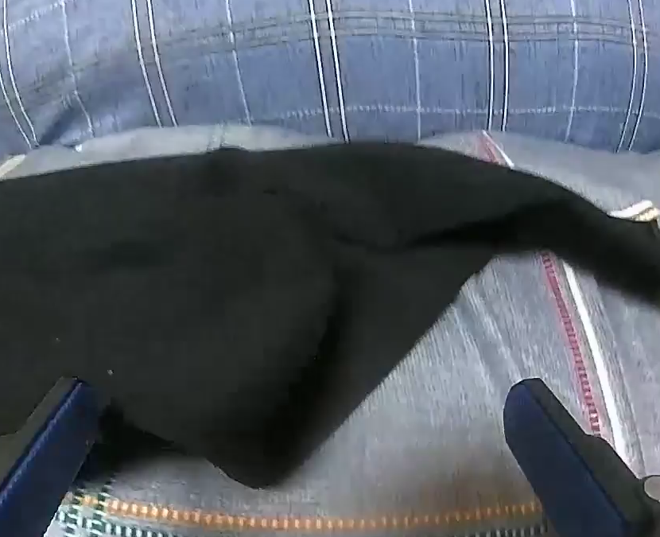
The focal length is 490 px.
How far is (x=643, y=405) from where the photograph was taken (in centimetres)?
20.2

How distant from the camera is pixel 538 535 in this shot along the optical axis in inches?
6.53

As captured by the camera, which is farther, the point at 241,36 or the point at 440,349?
the point at 241,36

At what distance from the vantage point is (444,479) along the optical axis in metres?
0.19

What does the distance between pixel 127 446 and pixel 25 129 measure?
392 mm

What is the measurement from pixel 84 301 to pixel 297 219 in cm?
12.5

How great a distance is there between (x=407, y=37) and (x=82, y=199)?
299 mm

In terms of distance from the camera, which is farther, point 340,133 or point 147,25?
point 340,133

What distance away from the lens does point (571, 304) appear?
250mm

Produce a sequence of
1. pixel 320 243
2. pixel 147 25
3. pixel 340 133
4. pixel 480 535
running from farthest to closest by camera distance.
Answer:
pixel 340 133 > pixel 147 25 > pixel 320 243 > pixel 480 535

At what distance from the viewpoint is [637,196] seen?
1.054ft

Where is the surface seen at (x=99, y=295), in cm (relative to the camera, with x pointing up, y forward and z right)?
(-1.5, 23.8, -12.1)

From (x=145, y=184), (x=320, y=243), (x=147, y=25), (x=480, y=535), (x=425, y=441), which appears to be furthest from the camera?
(x=147, y=25)

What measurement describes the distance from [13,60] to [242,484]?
0.45 m

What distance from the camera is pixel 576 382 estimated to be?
0.705 ft

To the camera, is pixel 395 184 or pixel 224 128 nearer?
pixel 395 184

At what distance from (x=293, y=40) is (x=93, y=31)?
0.19 meters

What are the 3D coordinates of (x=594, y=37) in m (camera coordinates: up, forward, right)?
(0.214, 0.383, 0.258)

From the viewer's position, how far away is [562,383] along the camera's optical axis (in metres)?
0.21

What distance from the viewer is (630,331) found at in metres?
0.23

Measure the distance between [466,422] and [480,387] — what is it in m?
0.02

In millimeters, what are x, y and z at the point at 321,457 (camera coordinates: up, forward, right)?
(-79, 194, -3)

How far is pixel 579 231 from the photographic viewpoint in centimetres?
25.7
